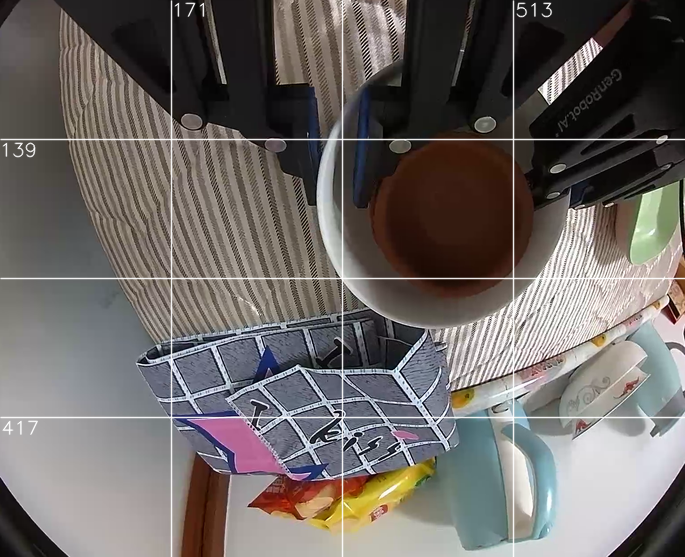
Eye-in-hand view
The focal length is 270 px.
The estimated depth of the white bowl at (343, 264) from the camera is eleven centimetres.
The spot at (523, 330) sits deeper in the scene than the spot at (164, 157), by eleven centimetres.
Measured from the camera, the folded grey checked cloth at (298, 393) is twenty-one centimetres away.
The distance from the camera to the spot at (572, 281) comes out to twenty-one centimetres.
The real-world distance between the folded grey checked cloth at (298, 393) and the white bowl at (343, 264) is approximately fourteen centimetres.
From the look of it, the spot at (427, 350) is sixteen centimetres from the camera.
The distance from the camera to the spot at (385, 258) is thirteen centimetres.
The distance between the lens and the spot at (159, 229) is sixteen centimetres.
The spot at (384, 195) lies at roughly eleven centimetres from the camera.
